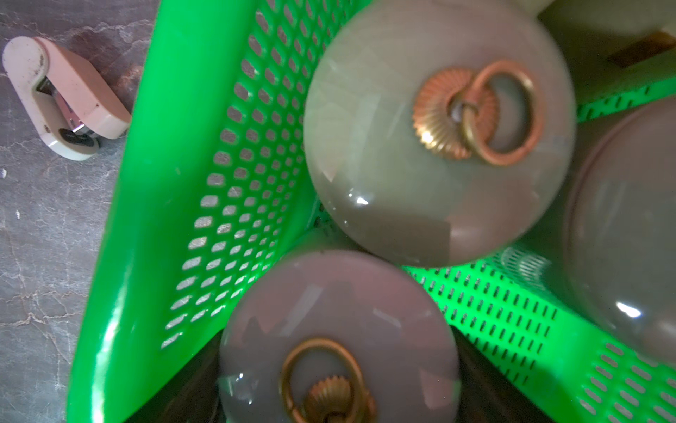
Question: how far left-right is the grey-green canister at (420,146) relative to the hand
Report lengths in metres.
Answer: 0.025 right

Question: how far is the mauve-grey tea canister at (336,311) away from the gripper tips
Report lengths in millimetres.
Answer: 37

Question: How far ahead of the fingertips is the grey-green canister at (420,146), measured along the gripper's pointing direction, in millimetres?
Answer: 7

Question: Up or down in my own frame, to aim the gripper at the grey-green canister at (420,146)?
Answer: up

